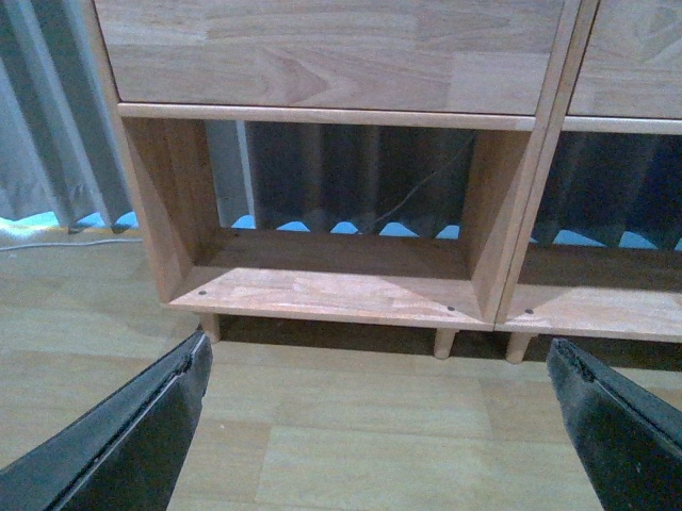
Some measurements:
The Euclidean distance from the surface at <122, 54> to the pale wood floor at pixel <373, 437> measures 0.647 m.
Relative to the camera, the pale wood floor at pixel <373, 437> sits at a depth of 0.678 m.
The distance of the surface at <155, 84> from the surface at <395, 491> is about 0.643 m.
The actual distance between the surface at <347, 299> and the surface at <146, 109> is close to 0.440 m.
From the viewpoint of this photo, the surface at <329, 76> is 0.512 m away.
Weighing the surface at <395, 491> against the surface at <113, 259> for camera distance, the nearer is the surface at <395, 491>.
